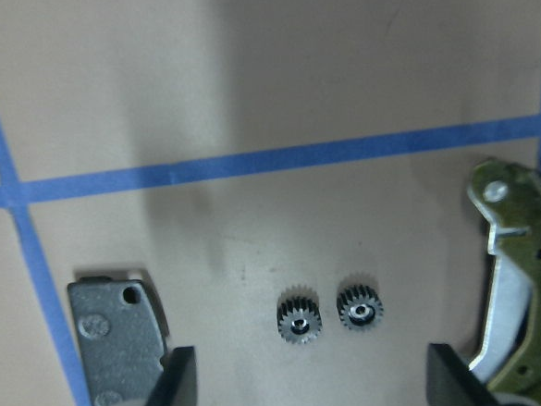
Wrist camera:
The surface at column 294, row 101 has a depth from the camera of 7.2 inches.
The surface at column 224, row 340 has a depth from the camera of 8.7 inches.
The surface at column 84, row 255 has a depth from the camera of 8.0 inches.
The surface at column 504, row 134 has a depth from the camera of 7.5 inches.
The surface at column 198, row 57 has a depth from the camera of 7.0 inches.
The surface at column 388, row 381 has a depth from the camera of 9.2 inches.
